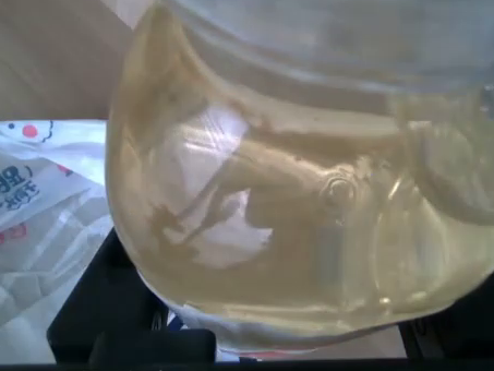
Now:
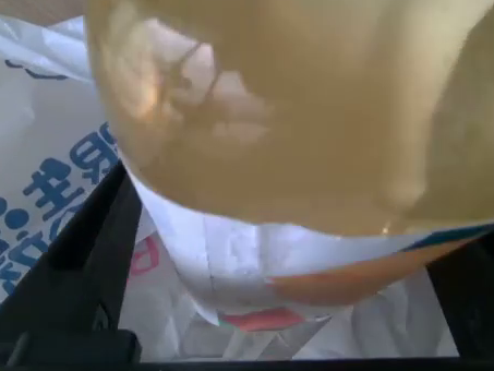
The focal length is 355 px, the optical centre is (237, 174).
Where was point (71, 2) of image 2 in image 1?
out of view
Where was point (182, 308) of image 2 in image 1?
[34, 250]
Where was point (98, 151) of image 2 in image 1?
[0, 182]
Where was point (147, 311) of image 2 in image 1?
[18, 251]
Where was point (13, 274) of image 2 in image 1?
out of view
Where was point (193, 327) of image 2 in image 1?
[38, 257]
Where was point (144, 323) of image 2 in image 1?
[16, 255]
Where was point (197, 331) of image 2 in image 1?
[40, 259]
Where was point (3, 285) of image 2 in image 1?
out of view
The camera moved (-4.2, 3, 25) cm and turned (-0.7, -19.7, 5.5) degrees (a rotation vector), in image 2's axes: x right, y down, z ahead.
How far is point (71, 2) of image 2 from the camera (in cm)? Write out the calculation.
In image 1: out of view, so can't triangulate
Depth ≈ 24.0 cm
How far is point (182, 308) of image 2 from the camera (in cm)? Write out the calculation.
In image 1: (34, 250)
Lens distortion: small
Without the rotation = (34, 250) rotated by (0.7, 19.7, -5.5) degrees = (181, 248)
Parallax in y = 248 − 308 = -60 px
Pixels from centre = 248 − 174 = 74 px
Depth = (focal length × move down − pixels from centre × move ahead) ÷ parallax = (355 × 3 − 74 × 25) ÷ (-60) = (1065 − 1850) ÷ (-60) = -785 ÷ (-60) = 13.1 cm
